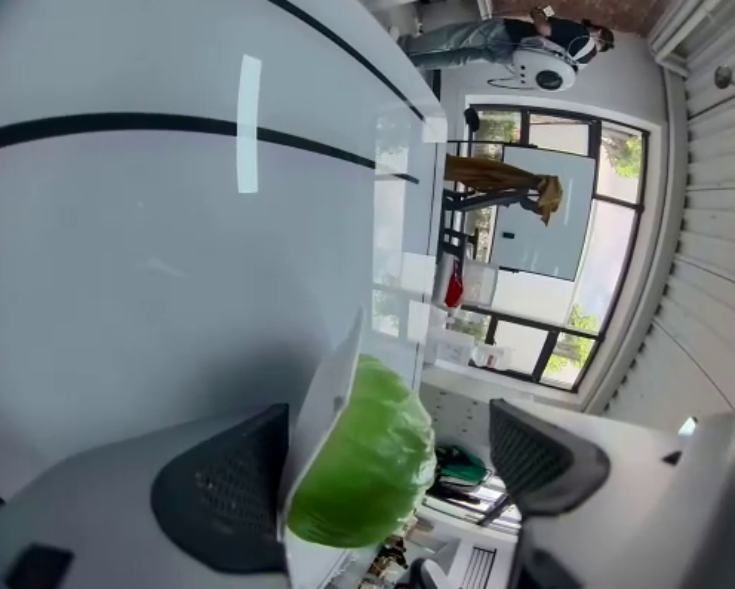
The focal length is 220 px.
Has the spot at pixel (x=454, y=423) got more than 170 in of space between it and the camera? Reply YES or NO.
NO
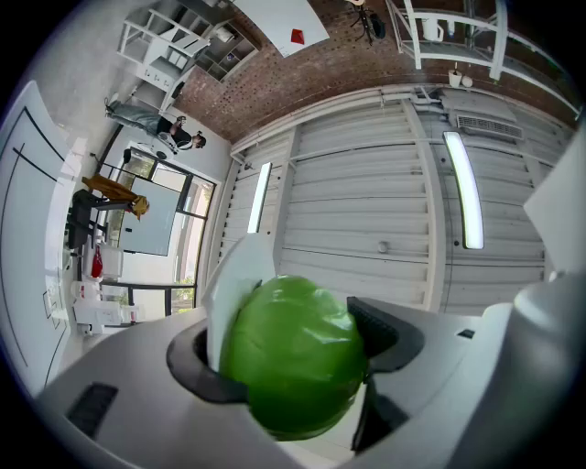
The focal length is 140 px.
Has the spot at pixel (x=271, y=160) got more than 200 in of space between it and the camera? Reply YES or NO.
NO
